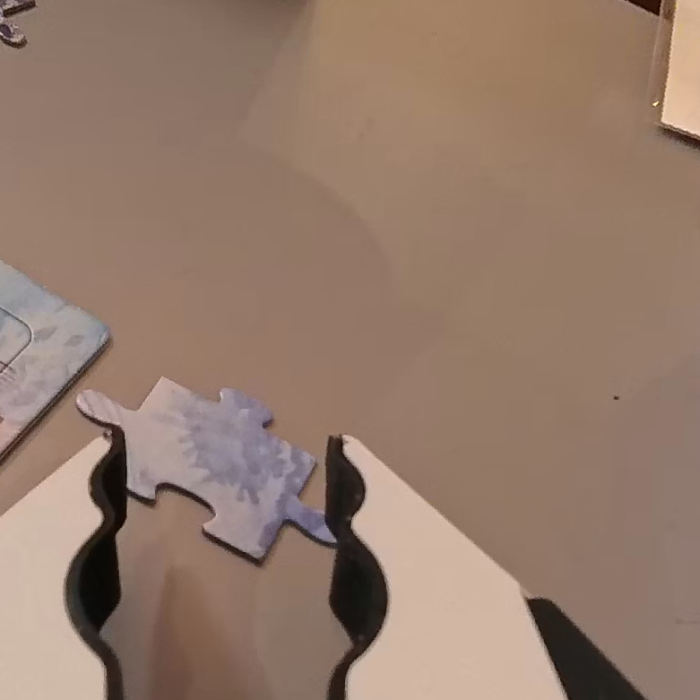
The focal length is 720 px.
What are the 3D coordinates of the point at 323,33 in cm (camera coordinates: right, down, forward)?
(-1.5, -11.1, 30.2)

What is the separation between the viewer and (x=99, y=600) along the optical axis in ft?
0.319

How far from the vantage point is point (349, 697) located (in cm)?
7.3

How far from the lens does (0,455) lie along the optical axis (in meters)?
0.162

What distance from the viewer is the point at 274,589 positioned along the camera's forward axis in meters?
0.163

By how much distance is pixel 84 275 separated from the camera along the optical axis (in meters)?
0.202

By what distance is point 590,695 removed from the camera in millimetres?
77

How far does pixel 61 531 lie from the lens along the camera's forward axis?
0.094 metres

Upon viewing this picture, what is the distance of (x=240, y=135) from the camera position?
0.839ft

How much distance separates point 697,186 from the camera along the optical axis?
0.306 m
